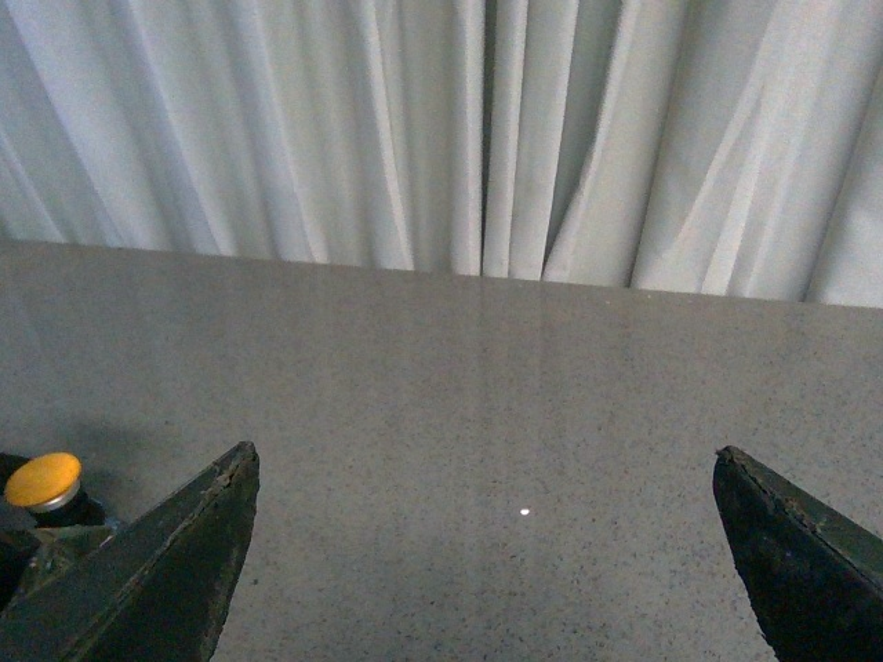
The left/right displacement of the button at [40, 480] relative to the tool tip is 9.5 inches left.
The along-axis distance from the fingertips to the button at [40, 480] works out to 6.1 inches.
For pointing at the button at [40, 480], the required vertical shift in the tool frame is down.
